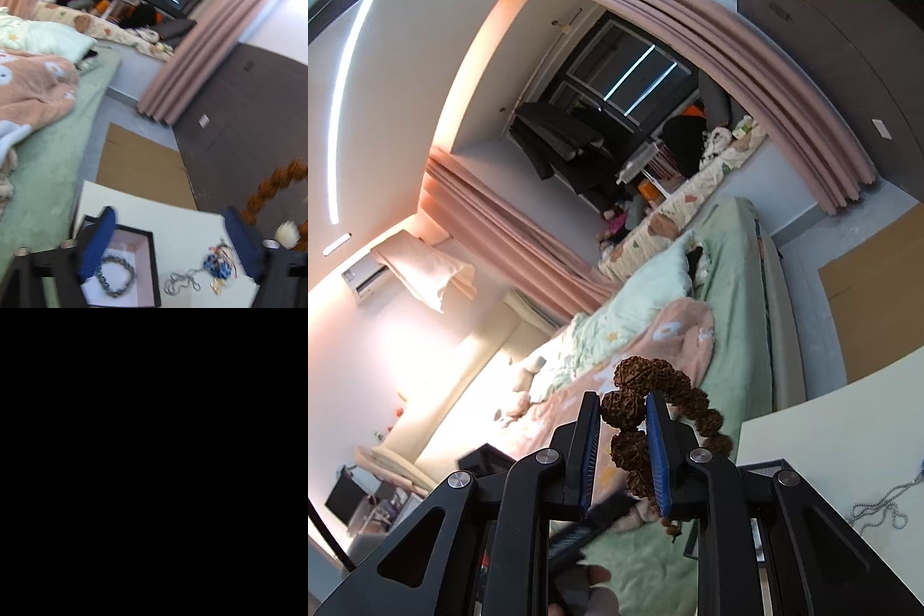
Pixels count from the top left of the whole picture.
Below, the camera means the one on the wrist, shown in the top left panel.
nearest pick (the white table seen at (182, 220), the pink curtain seen at (196, 48)):
the white table
the green sheet seen at (53, 168) ↔ the blue pendant seen at (213, 268) distance:
37 cm
distance from camera to the dark wall panel seen at (268, 120):
85 cm
the green sheet seen at (53, 168) depth estimate:
29 cm
more remote of pixel (105, 60) and the blue pendant seen at (213, 268):
pixel (105, 60)
pixel (270, 137) depth value:
80 cm
